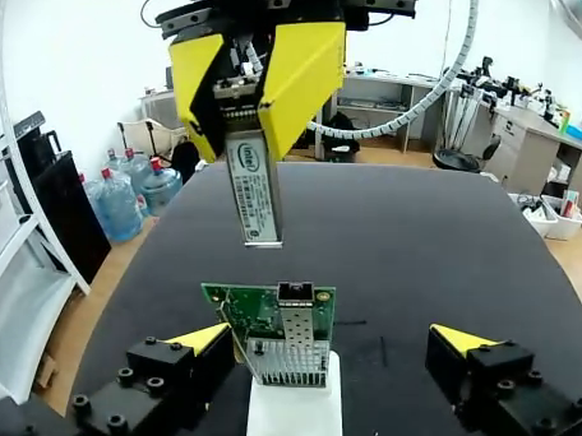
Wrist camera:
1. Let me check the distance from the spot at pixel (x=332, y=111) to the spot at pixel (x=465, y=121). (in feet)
4 feet
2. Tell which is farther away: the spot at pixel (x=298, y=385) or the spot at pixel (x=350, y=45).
the spot at pixel (x=350, y=45)
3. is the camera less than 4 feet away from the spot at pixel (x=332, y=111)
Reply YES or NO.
NO
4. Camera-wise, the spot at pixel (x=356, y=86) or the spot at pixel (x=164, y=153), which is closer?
the spot at pixel (x=164, y=153)
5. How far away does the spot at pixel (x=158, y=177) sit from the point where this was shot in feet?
5 feet
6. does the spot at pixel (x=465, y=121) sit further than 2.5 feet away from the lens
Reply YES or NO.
YES
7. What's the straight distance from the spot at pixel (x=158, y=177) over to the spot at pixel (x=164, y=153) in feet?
2 feet
